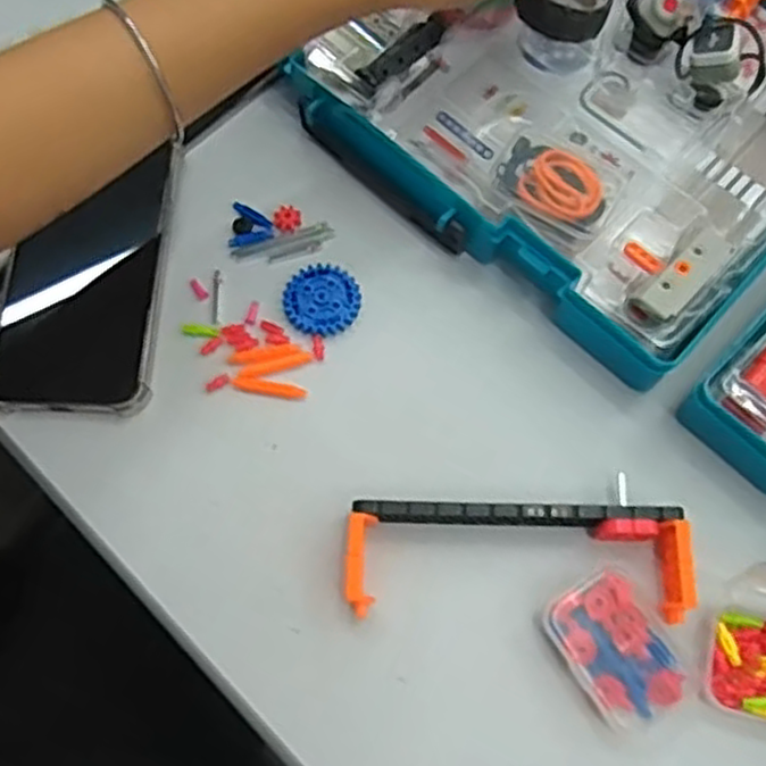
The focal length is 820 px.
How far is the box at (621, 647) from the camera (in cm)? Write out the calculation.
Opposite edges: (573, 587), (655, 719)
Actual span ≈ 6.9 cm
Span in the image = sqrt((655 - 573)^2 + (719 - 587)^2) = 155 px
Distance = focal length * actual span / span in the image = 820 * 6.9 / 155 = 36.5 cm
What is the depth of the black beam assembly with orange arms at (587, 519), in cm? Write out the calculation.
Opposite edges: (344, 555), (694, 562)
Actual span ≈ 16.1 cm
Span in the image = sqrt((694 - 344)^2 + (562 - 555)^2) = 350 px
Distance = focal length * actual span / span in the image = 820 * 16.1 / 350 = 37.7 cm
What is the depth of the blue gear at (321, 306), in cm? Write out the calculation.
Opposite edges: (281, 301), (361, 301)
Actual span ≈ 4.2 cm
Span in the image = 361 - 281 = 80 px
Distance = focal length * actual span / span in the image = 820 * 4.2 / 80 = 43.0 cm
